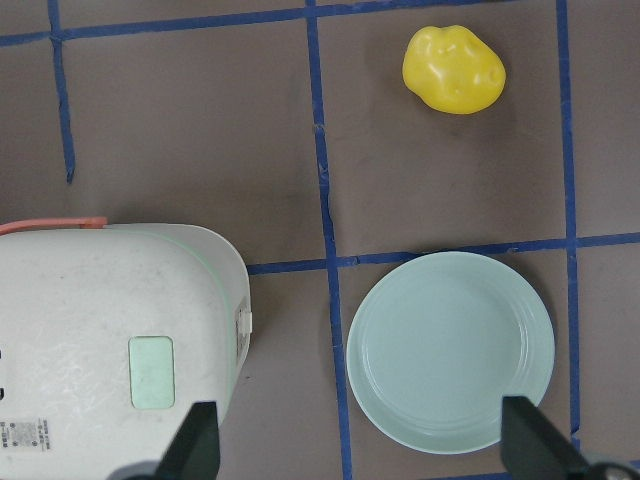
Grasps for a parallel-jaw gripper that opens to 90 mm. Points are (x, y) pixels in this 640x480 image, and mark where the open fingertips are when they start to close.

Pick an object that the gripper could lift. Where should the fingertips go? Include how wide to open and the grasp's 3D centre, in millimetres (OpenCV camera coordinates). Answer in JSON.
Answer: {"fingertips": [[416, 111], [481, 38]], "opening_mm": 89, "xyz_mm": [114, -150, 427]}

